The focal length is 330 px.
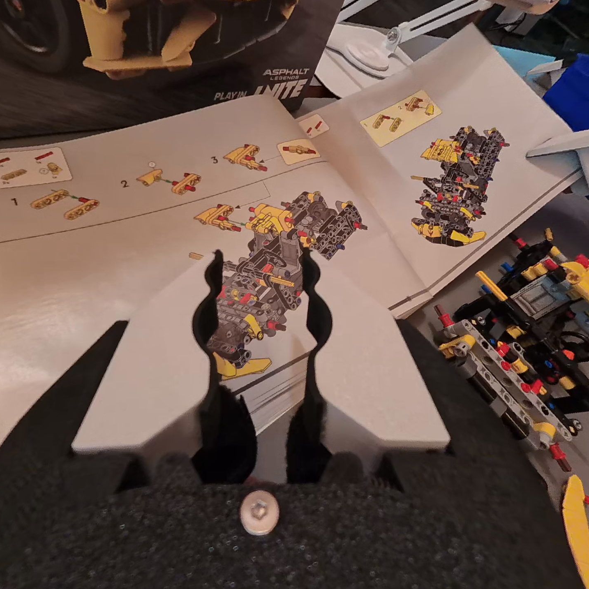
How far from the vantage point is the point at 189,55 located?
0.206 m

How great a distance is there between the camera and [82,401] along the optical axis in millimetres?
67

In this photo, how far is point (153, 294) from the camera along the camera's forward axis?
173 mm

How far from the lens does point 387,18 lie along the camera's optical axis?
265.0 cm

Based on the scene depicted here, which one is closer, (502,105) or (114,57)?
(114,57)

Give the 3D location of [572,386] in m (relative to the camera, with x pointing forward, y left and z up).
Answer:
(0.227, -0.172, -0.057)

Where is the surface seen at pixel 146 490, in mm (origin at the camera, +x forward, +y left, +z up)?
(51, 24, -31)

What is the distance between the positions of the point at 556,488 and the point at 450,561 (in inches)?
9.52

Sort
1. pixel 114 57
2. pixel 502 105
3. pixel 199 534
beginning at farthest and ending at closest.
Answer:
1. pixel 502 105
2. pixel 114 57
3. pixel 199 534

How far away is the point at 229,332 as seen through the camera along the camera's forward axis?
180 millimetres

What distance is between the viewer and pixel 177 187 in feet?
0.674

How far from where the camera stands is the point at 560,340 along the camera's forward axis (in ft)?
0.821

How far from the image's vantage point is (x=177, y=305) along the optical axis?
96mm

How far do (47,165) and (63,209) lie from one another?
3.4 cm

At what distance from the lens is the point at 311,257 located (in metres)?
0.127

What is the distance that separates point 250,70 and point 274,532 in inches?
11.19

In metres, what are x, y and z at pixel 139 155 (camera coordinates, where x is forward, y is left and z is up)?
(0.205, 0.103, 0.091)

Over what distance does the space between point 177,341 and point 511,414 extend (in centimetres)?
19.9

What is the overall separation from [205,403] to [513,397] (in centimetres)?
22.0

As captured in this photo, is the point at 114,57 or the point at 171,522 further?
the point at 114,57

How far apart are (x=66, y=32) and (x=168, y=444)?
0.211 m

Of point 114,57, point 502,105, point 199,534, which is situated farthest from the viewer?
point 502,105
